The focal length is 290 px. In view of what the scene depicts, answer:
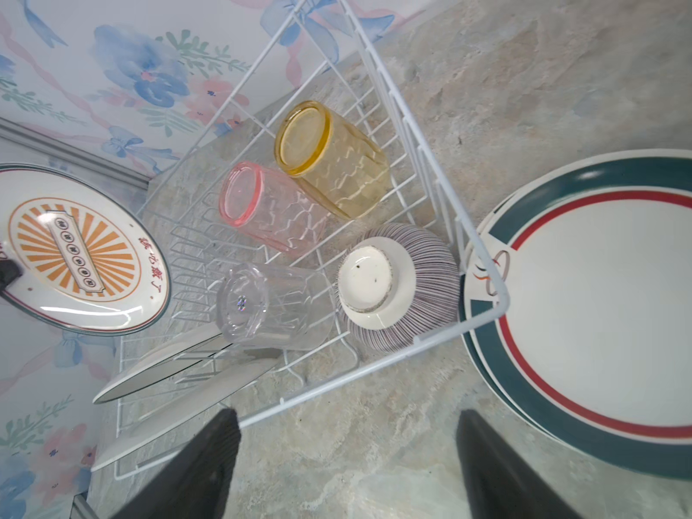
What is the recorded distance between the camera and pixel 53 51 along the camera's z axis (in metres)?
0.456

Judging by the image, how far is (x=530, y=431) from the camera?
0.209m

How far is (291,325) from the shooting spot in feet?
0.883

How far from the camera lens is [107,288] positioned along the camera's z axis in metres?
0.305

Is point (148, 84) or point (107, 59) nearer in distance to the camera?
point (107, 59)

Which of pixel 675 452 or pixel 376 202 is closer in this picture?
pixel 675 452

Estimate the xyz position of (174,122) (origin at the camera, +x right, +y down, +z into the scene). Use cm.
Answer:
(-35.1, -26.3, 59.8)

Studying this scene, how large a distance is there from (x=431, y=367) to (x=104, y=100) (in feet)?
2.334

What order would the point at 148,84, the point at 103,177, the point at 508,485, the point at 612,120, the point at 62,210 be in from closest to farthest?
the point at 508,485 < the point at 612,120 < the point at 62,210 < the point at 148,84 < the point at 103,177

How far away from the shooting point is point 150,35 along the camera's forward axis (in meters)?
0.424

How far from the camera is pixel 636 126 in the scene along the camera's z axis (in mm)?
207

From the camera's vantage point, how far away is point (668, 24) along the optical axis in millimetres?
208

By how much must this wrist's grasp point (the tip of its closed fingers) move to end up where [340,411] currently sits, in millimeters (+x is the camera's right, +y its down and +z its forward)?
(-6, 99, 211)

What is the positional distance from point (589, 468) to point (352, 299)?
186mm

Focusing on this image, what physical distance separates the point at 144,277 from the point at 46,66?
1.516 feet

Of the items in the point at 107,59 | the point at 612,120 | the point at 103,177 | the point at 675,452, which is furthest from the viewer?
the point at 103,177

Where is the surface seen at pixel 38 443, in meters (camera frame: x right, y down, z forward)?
(-0.662, 0.374, 0.627)

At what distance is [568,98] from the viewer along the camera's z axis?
23.7cm

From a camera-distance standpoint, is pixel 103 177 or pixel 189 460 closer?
pixel 189 460

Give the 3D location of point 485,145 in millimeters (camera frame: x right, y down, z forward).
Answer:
(130, -100, 270)

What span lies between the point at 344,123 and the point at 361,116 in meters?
0.109

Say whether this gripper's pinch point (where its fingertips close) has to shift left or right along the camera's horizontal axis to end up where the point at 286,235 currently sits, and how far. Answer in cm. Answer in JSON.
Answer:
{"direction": "left", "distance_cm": 6.5}

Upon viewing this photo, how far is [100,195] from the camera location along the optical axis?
27.6cm

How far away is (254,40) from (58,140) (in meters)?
0.592

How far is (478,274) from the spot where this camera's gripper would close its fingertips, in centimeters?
17.6

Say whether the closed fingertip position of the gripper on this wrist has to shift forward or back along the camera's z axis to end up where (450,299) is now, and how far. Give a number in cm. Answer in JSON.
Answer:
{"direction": "forward", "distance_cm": 12.7}

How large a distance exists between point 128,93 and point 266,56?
0.933 ft
